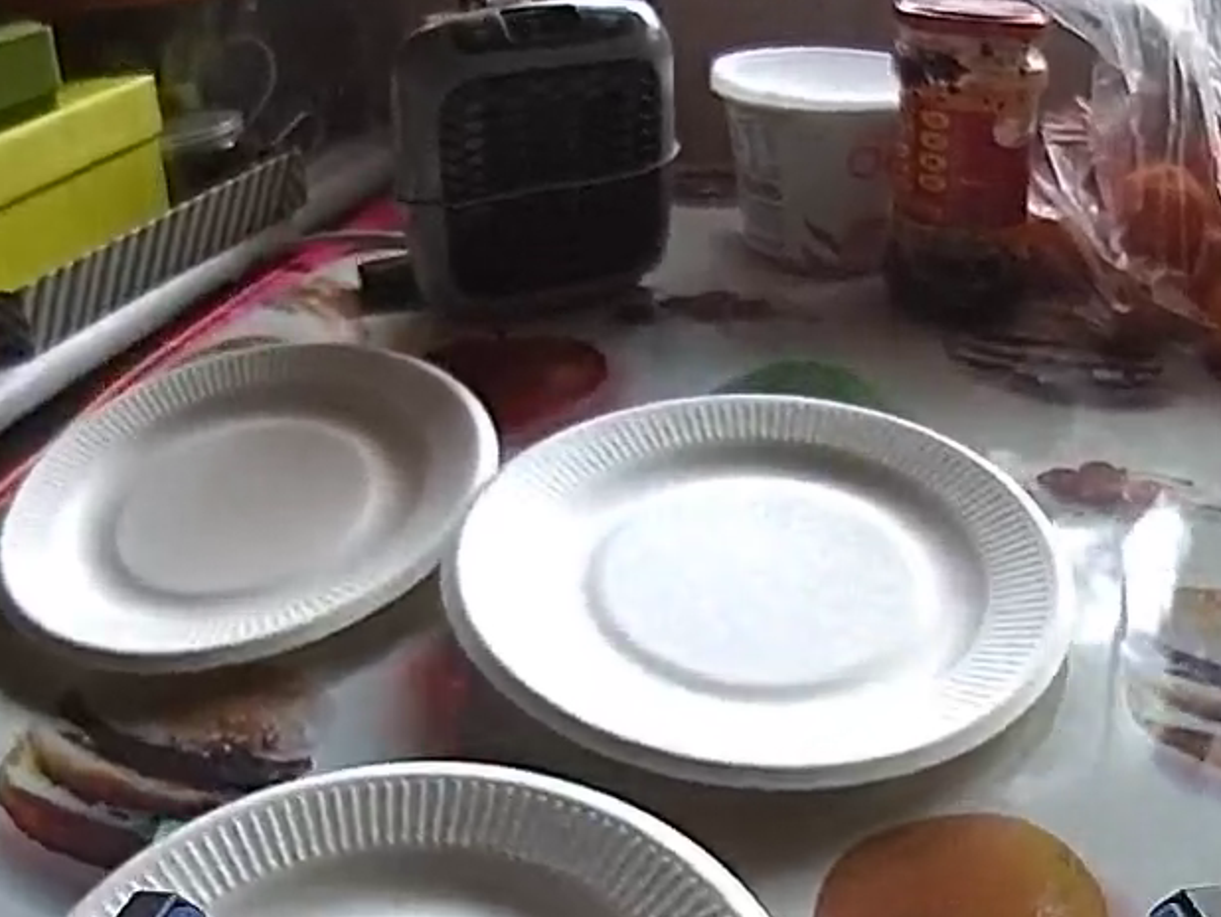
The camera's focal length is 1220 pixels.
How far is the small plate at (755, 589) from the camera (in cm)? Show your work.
True span: about 17.3 cm
Opposite edges: (443, 581), (1067, 598)
Apparent span = sqrt((1067 - 443)^2 + (598 - 581)^2) = 624 px
Distance from the camera = focal length * true span / apparent span = 1220 * 17.3 / 624 = 33.8 cm
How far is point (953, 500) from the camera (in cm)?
37.3
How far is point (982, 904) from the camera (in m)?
0.258
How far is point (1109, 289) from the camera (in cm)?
49.2
